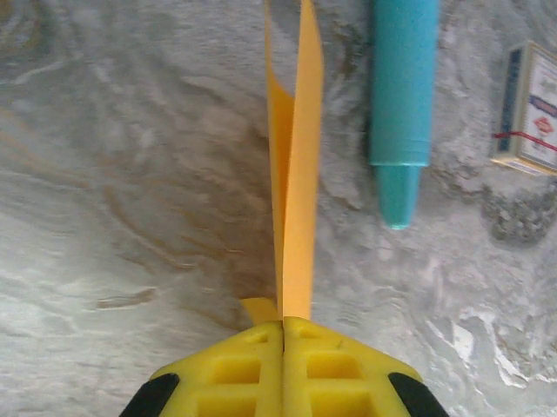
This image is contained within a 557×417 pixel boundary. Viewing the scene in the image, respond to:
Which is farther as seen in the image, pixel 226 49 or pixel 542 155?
pixel 542 155

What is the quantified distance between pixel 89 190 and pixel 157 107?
4.6cm

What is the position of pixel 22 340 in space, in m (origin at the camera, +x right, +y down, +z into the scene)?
(-0.102, 0.052, 0.133)

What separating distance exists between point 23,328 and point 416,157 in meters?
0.195

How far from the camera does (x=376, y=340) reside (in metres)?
0.215

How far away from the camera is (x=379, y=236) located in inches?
8.37

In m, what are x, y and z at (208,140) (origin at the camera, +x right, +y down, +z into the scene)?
(-0.034, -0.033, 0.162)

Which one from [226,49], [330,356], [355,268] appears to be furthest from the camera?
[355,268]

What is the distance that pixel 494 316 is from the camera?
0.886 ft

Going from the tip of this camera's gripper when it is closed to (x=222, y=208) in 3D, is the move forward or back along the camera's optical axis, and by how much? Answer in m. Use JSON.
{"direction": "forward", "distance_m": 0.074}

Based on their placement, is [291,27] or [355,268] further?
[355,268]

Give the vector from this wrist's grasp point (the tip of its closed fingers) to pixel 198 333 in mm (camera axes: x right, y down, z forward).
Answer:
(-40, 25, 71)

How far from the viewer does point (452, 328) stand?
248mm

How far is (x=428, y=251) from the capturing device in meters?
0.233

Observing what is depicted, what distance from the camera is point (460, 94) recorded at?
0.789 feet

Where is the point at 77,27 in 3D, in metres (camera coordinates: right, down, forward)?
(-0.082, -0.074, 0.136)

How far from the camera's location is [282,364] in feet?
0.220

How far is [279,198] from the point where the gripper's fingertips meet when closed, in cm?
4.6

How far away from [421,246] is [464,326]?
0.080 m

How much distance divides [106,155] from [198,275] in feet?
0.223

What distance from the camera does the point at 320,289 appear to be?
0.638 ft

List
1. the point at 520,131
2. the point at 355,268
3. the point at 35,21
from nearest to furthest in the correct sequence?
the point at 35,21 < the point at 355,268 < the point at 520,131

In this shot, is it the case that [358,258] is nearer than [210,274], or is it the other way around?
[210,274]

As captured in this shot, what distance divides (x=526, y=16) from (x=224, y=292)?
1.031 feet

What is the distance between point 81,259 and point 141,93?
0.248ft

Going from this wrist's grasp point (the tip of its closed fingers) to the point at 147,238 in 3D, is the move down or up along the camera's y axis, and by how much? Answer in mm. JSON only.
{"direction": "up", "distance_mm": 22}

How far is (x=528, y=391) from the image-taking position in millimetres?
296
